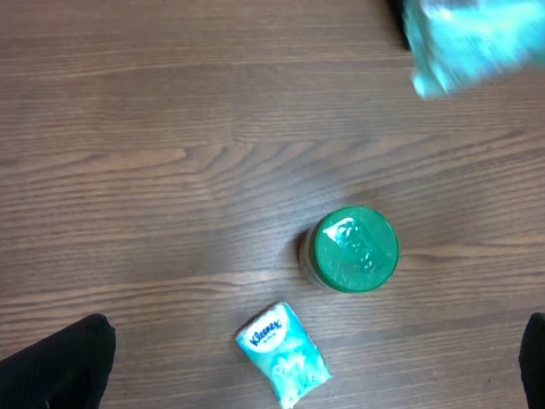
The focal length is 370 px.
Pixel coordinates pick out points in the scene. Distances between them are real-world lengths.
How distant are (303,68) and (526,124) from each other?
0.262 meters

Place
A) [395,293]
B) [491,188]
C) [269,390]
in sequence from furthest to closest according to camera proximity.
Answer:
[491,188] > [395,293] > [269,390]

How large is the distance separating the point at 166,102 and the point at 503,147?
362mm

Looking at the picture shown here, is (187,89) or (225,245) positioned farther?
(187,89)

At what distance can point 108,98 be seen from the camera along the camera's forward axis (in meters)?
0.371

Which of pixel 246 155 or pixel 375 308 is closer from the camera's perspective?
pixel 375 308

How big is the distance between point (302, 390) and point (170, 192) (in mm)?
209

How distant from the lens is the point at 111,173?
356mm

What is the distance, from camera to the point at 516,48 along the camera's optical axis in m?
0.187

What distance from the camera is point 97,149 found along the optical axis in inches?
14.19

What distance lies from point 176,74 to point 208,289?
0.704 feet

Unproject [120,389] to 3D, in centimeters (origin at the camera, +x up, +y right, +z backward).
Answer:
(-15.5, -12.6, -32.0)

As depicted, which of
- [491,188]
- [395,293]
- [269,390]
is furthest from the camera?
[491,188]

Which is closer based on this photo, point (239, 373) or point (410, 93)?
point (239, 373)

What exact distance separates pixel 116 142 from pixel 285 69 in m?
0.183

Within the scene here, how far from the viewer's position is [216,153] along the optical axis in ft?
1.202

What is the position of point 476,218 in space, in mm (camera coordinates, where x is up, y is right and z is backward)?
(-15, 214, -368)

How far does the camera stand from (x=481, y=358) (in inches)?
13.38

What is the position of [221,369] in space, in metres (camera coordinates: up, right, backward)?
(-0.145, -0.044, -0.327)

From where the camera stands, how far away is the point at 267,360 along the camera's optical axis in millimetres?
298

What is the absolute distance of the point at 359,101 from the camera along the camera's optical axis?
1.270 feet

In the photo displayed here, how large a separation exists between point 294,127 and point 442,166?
16.2 centimetres

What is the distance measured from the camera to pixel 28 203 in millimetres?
347
